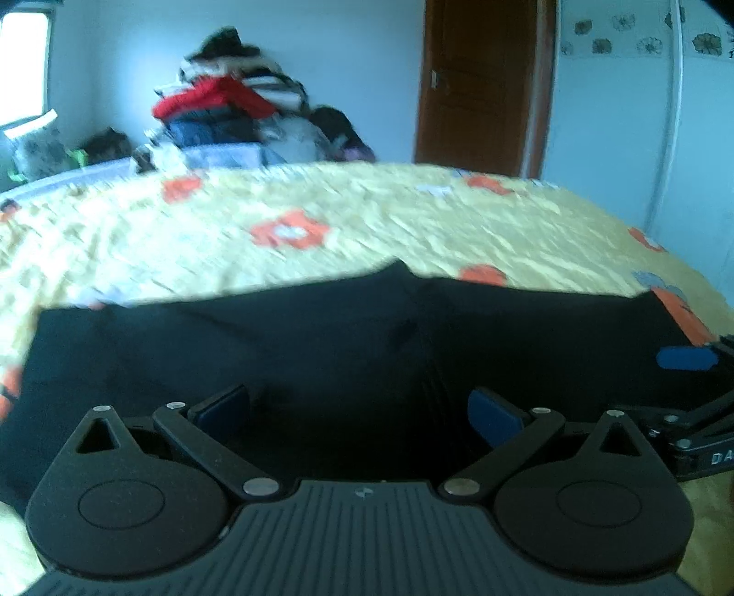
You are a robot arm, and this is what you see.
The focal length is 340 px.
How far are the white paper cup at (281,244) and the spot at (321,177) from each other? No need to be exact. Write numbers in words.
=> Not found
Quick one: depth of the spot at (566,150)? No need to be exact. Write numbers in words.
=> One hundred eleven centimetres
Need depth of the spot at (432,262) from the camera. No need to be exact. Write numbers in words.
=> Thirty-one centimetres
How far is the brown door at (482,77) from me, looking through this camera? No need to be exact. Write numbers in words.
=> One hundred ninety-eight centimetres
